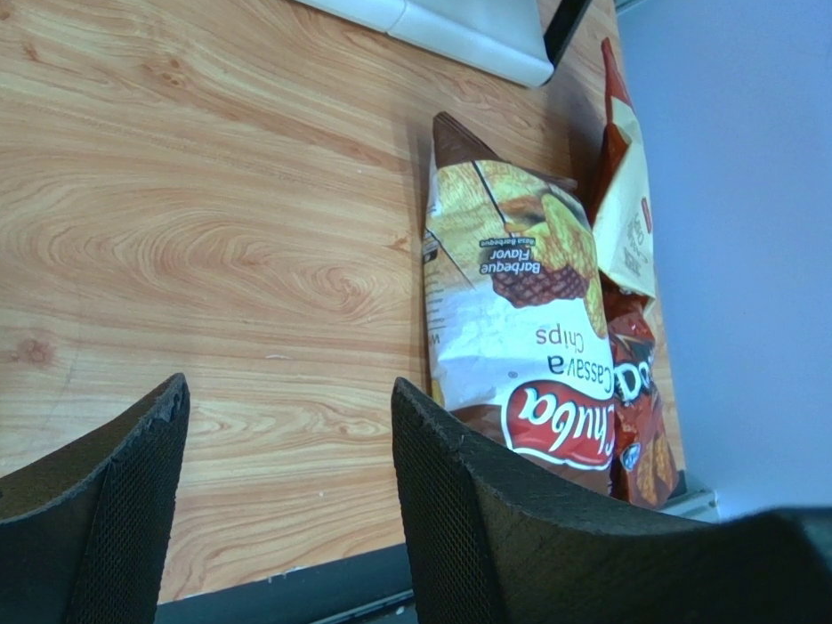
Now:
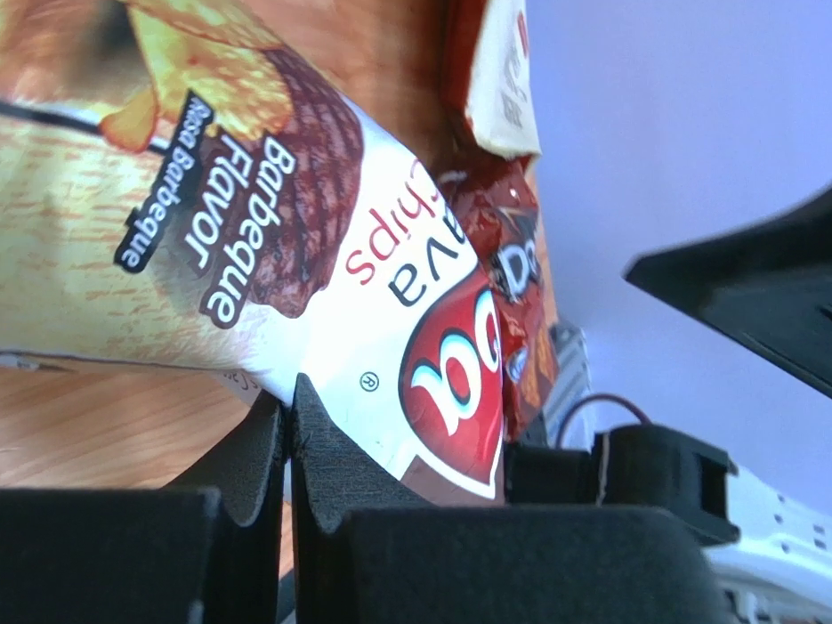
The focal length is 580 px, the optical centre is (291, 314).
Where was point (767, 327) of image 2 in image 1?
moved
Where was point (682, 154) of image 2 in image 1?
[816, 334]
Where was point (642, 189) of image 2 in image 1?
[776, 361]
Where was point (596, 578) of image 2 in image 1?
on the gripper
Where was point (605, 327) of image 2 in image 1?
[740, 489]
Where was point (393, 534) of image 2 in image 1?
on the gripper
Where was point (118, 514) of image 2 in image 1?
on the gripper
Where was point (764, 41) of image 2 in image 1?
out of view
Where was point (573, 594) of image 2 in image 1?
on the gripper
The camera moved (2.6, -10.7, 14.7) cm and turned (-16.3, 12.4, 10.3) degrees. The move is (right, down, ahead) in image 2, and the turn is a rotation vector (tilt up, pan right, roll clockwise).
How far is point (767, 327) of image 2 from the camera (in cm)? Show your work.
Match in image 1: it moved, so can't triangulate
Depth ≈ 20.3 cm
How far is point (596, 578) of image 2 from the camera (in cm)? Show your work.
Match in image 1: it moves with the camera, so can't triangulate
Depth ≈ 3.0 cm
